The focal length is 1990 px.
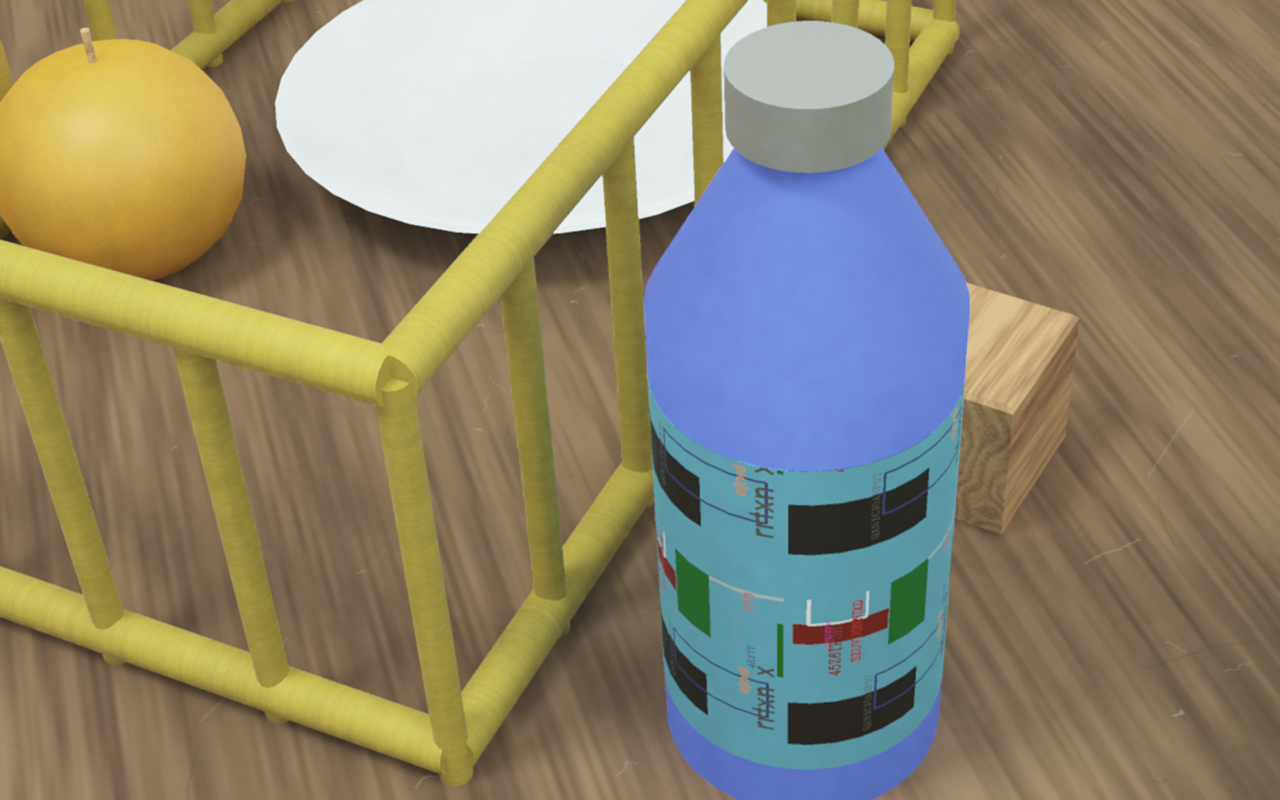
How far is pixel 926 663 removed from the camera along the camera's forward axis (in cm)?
42.3

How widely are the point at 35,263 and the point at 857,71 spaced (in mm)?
170

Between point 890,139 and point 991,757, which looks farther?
point 890,139

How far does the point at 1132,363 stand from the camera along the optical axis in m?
0.55

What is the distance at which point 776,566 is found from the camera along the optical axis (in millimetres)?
388

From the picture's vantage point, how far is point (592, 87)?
0.67 metres

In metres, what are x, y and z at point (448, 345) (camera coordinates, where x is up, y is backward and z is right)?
(0.010, -0.380, -0.037)

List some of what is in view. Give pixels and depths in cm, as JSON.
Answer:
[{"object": "plate", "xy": [479, 103], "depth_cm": 66.0}]

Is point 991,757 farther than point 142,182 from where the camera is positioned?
No

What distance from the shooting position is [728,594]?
39.9 centimetres

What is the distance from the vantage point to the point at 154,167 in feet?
1.82

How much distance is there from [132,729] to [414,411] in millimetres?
136

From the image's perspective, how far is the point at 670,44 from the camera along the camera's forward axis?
0.45 meters

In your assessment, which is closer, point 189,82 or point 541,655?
point 541,655

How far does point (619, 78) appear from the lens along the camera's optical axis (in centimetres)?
44.4

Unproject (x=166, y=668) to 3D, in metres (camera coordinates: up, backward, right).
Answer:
(-0.063, -0.466, -0.111)

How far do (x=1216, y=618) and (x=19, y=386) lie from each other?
11.04 inches

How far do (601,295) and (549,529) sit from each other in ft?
0.46
